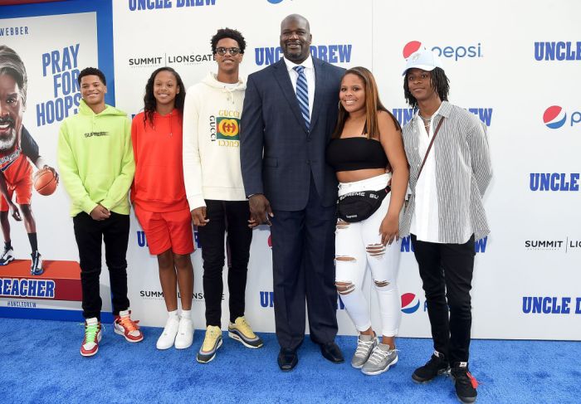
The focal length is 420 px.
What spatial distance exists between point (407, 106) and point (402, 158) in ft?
2.68

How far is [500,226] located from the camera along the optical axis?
2947mm

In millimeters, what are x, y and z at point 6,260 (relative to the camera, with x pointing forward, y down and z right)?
(3521, 492, -2372)

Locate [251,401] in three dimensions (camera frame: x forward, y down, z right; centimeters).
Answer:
(223, 106, -21)

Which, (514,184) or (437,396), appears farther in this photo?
(514,184)

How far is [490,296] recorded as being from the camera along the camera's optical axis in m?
3.00

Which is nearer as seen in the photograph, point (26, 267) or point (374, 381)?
point (374, 381)

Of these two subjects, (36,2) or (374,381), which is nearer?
(374,381)

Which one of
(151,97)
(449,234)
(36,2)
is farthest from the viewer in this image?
(36,2)

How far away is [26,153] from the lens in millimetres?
3377

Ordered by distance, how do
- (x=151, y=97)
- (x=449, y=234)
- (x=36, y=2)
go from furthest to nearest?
(x=36, y=2), (x=151, y=97), (x=449, y=234)

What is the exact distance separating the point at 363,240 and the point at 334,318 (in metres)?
0.63

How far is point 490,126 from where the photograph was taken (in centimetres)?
288

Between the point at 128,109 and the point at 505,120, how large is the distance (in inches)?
106

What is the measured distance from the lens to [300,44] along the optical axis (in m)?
2.36

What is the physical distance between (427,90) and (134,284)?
8.33ft

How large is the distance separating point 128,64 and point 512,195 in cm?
291

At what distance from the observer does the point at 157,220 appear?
9.12 feet

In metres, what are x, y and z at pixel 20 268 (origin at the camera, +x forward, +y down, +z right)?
(3.52, 0.55, -2.25)

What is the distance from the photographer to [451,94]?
9.49 feet

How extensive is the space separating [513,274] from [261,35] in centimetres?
245

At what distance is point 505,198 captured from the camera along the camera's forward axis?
2.92m

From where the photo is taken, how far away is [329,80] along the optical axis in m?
2.44
